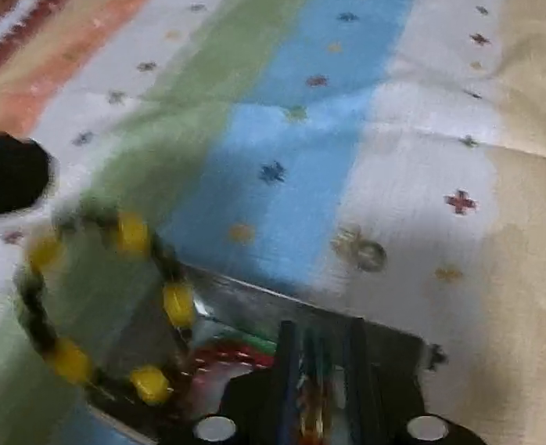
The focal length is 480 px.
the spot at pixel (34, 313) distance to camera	0.136 meters
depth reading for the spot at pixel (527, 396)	0.225 meters
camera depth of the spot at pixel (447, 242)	0.294 meters
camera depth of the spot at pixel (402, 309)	0.274 meters
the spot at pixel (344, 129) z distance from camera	0.367 meters
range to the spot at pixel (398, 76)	0.395 meters
